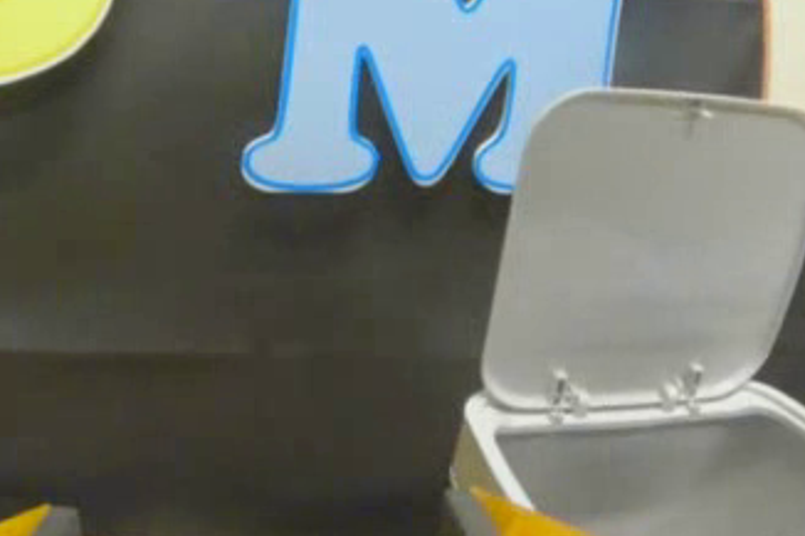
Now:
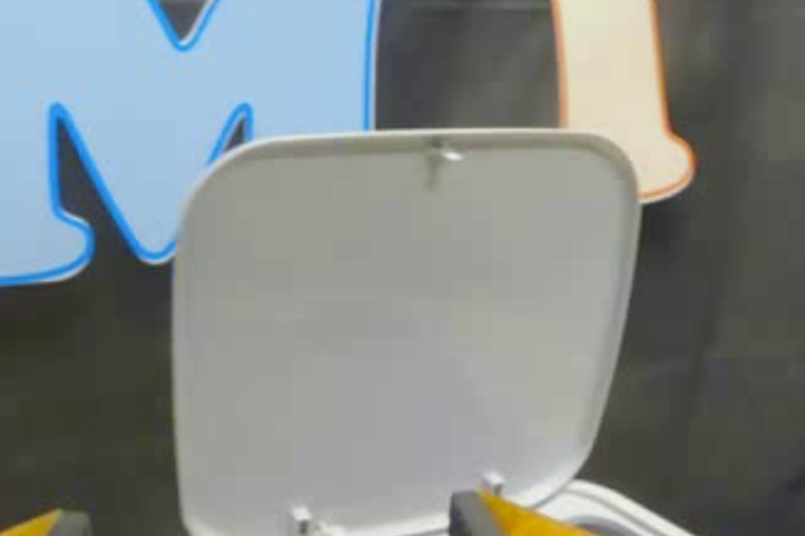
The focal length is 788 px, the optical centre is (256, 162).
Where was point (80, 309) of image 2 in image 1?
[357, 220]
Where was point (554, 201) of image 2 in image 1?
[769, 165]
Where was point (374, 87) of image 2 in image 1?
[614, 57]
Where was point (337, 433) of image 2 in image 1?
[594, 310]
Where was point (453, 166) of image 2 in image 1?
[706, 124]
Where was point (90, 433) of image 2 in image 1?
[346, 328]
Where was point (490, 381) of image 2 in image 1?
[701, 287]
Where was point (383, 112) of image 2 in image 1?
[623, 78]
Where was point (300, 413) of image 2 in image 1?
[573, 291]
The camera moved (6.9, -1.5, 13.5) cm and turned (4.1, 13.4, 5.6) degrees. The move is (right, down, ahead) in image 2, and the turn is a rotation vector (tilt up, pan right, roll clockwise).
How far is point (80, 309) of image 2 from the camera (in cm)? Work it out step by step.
In image 1: (357, 220)
Lens distortion: too large to triangulate
Depth ≈ 57.1 cm
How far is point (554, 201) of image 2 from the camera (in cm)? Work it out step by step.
In image 1: (769, 165)
Lens distortion: too large to triangulate
Depth ≈ 31.5 cm
